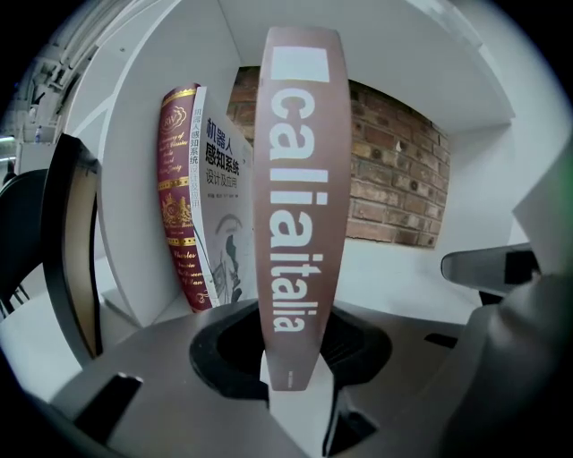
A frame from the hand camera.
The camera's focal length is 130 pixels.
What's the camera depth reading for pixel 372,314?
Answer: 0.061 m
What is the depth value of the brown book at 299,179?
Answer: 0.047 m
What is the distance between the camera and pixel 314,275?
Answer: 0.057 m
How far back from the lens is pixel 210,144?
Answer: 0.110 m
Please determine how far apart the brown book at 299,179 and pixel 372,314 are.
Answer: 0.080 m
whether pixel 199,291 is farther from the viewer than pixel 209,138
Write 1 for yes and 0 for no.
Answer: 1
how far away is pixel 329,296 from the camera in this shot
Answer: 0.061 m
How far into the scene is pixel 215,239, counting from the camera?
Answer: 0.131 m
